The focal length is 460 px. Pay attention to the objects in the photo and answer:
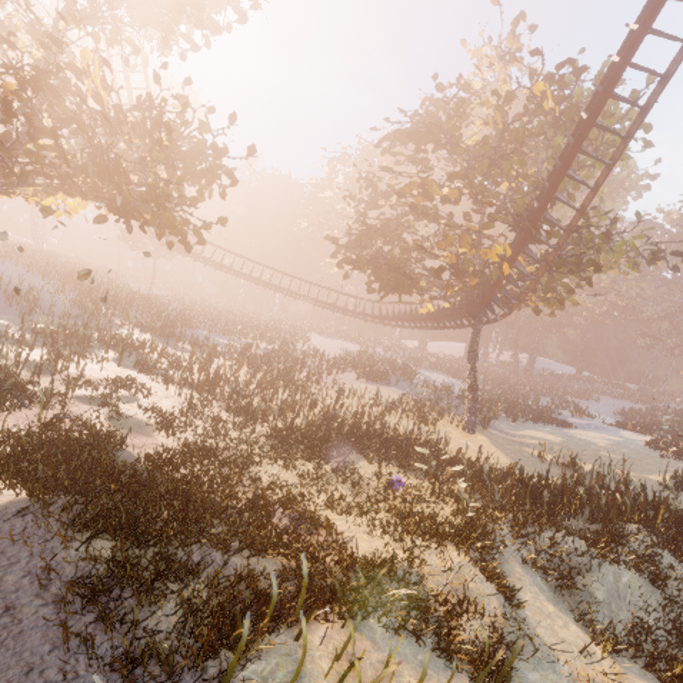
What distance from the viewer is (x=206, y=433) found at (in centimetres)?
1429

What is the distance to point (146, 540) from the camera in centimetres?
789

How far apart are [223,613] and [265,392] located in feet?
51.9

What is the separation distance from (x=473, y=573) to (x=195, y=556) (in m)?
5.98

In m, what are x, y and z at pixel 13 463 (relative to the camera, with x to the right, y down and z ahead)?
(-7.05, 2.64, 9.30)

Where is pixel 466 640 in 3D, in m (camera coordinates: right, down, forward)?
(2.41, 5.84, 8.64)

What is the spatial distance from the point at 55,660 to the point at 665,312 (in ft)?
318

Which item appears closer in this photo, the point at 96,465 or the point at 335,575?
the point at 335,575

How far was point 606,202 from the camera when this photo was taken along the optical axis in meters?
71.2

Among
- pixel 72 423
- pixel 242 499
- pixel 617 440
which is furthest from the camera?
pixel 617 440

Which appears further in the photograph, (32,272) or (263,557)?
(32,272)

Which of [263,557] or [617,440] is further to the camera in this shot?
[617,440]

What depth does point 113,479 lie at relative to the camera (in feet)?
32.6

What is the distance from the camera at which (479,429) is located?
28094 mm

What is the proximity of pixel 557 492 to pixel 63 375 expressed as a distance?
17835 mm

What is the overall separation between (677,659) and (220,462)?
1183 centimetres

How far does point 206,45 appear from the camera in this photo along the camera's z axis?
636 inches

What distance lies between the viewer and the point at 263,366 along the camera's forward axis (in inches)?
1079

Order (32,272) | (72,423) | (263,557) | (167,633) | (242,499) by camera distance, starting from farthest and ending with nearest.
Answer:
(32,272) → (72,423) → (242,499) → (263,557) → (167,633)

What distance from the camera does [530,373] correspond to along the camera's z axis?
7664 centimetres

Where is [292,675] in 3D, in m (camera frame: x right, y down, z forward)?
(-0.71, 4.75, 6.17)

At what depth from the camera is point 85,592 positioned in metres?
6.19

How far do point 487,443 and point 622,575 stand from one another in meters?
13.1
